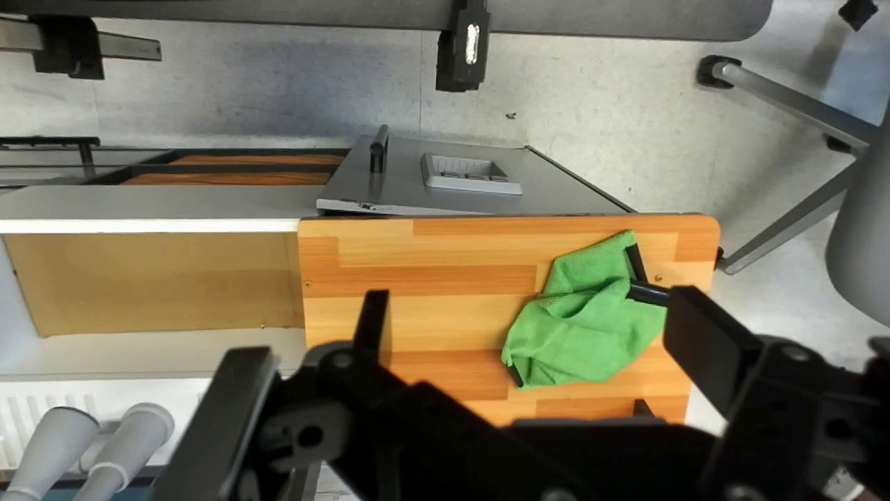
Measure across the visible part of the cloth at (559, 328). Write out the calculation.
Actual size ≈ 13.5 cm
Opposite edges: (501, 353), (630, 299)
Size in the image = √((630 - 501)² + (353 - 299)²) = 140 px
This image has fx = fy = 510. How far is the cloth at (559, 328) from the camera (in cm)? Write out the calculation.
Depth = focal length × actual size / size in the image = 510 × 13.5 / 140 = 49.2 cm
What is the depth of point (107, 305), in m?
0.573
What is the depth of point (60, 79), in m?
0.935
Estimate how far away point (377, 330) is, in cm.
13.0
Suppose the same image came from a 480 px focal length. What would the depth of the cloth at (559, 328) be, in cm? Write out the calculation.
Depth = focal length × actual size / size in the image = 480 × 13.5 / 140 = 46.3 cm
